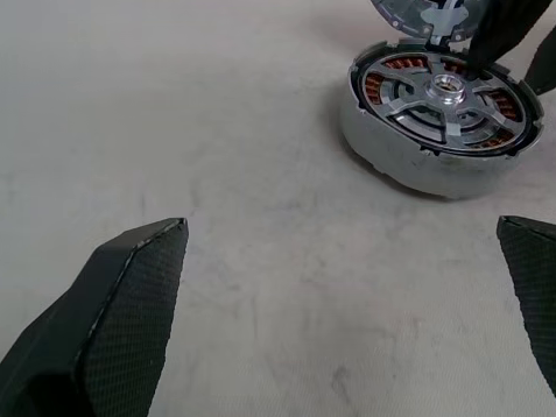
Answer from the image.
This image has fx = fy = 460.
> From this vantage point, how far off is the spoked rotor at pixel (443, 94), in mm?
213 millimeters
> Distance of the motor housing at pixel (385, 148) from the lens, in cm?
20 centimeters
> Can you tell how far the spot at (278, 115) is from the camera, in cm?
24 centimeters
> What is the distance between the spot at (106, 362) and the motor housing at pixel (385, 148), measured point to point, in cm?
16 centimeters
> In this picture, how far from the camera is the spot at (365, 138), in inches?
8 inches
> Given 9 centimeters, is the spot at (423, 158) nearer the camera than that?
No
